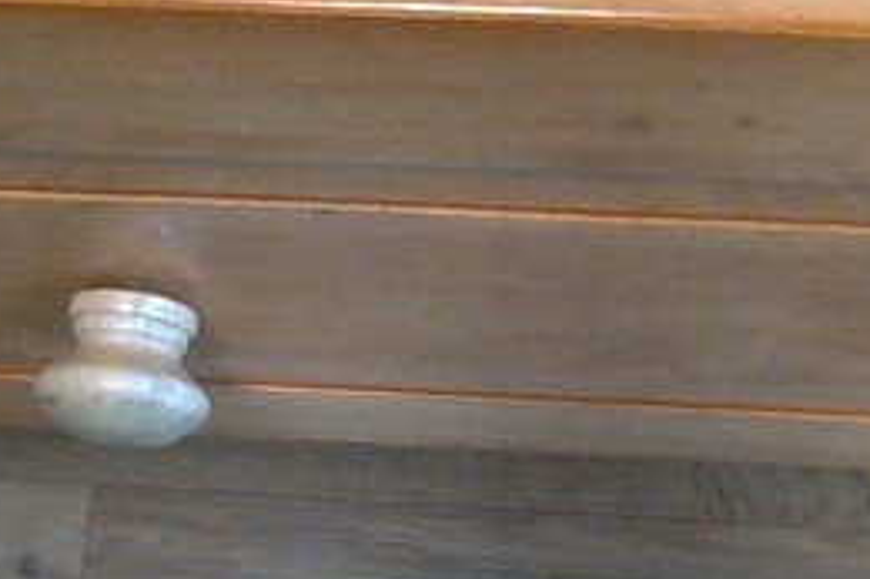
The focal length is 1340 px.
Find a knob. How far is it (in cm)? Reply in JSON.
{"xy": [125, 363], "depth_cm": 18.8}
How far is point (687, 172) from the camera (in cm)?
15.1
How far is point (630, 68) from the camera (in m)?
0.132
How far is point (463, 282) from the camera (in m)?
0.182
